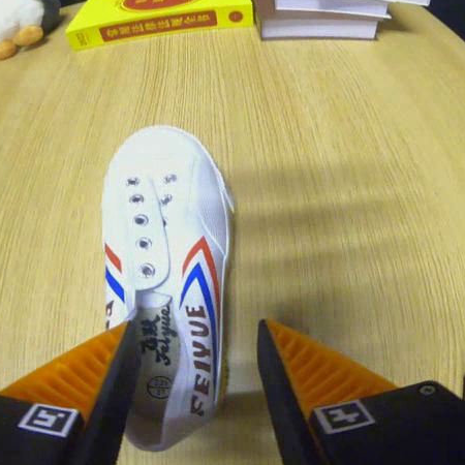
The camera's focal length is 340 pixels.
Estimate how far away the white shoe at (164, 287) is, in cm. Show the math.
Real span ≈ 6.4 cm
Edges: (104, 290), (224, 286)
Span in the image = √((224 − 104)² + (290 − 286)²) = 120 px
Distance from the camera = focal length × real span ÷ span in the image = 340 × 6.4 ÷ 120 = 18.1 cm
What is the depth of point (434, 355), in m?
0.165
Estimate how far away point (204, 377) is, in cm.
14.1
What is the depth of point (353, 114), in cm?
29.5
